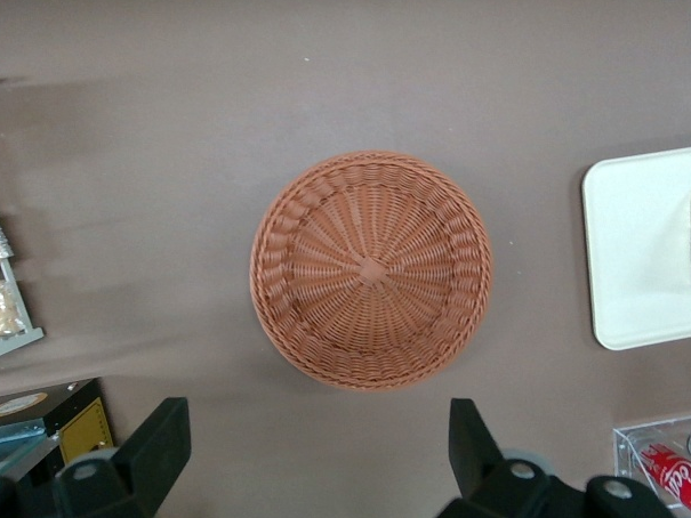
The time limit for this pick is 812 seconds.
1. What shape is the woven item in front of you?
Round
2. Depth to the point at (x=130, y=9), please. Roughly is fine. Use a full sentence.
From the viewpoint of this photo, the point at (x=130, y=9) is 54 cm away.
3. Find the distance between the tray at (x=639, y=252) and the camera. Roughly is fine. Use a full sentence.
From the look of it, the tray at (x=639, y=252) is 61 cm from the camera.
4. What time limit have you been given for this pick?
The time limit for this pick is 812 seconds.
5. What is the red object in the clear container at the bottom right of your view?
Can
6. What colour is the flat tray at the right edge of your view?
White
